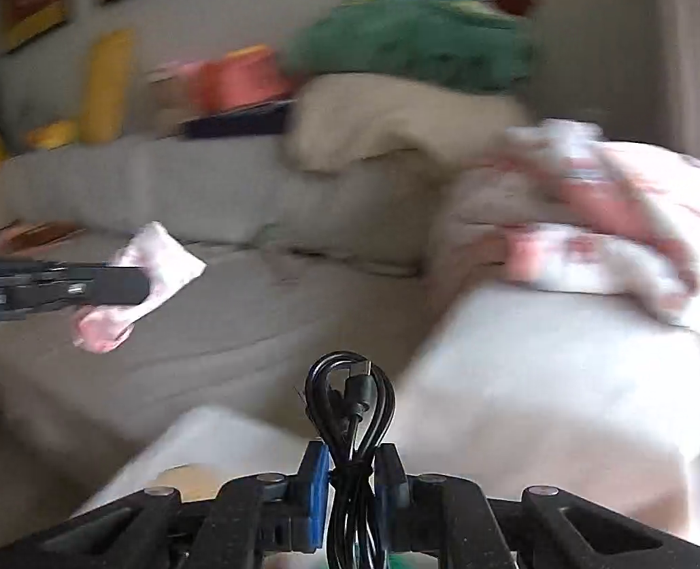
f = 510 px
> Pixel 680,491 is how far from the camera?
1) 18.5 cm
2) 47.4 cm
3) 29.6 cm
3
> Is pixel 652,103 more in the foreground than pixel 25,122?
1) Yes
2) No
1
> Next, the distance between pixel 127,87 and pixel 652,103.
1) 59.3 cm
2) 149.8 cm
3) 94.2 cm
2
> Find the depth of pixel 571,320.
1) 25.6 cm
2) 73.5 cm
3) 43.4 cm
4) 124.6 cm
3
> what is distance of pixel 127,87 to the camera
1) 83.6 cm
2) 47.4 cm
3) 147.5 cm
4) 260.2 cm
3
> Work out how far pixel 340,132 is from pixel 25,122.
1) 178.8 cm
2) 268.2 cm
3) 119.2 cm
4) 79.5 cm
1
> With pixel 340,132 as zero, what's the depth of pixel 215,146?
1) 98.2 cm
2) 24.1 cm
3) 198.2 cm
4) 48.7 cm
2
